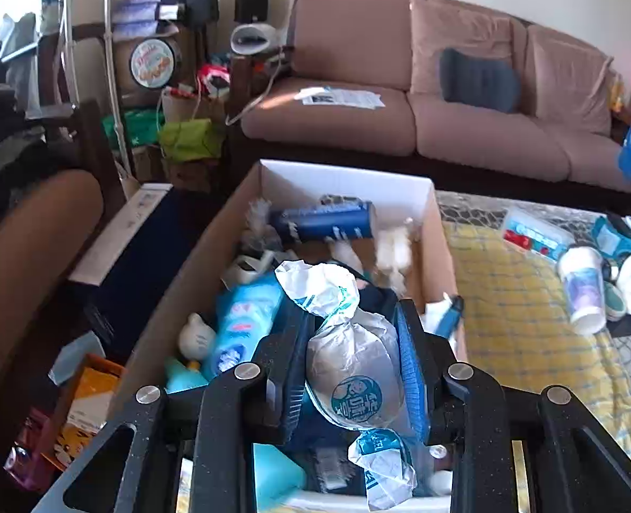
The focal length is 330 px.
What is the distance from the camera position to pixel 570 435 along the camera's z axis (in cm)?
4.6

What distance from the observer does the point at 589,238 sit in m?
0.519

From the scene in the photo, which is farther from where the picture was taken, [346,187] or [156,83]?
[156,83]

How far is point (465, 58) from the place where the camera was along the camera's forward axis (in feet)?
3.663

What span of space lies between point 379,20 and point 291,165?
1.249 m

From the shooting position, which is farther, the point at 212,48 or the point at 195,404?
the point at 212,48

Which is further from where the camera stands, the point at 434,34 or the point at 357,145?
the point at 434,34

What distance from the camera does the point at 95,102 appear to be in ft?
1.971

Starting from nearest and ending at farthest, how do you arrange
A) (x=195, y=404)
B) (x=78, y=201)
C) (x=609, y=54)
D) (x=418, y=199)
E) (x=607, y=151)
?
(x=195, y=404), (x=418, y=199), (x=78, y=201), (x=607, y=151), (x=609, y=54)

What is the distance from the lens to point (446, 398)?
7.5 centimetres

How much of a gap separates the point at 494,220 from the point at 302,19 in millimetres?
1360

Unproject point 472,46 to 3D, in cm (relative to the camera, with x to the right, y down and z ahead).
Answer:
(68.4, -92.8, 113.6)

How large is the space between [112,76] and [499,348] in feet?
4.104

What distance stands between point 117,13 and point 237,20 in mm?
657

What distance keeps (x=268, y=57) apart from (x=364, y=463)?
4.317 ft

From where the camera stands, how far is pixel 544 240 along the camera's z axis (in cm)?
44.6

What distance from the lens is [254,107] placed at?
40.83 inches

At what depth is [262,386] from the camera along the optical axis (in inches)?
3.10

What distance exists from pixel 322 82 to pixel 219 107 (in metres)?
0.487

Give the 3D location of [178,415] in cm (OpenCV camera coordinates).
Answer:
(-3.5, 4.0, 7.1)

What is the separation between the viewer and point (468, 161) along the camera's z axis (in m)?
1.007

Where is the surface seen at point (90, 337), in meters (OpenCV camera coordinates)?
(-0.621, 0.236, 0.738)

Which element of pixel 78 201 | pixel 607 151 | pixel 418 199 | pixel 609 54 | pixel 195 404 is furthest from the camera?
pixel 609 54
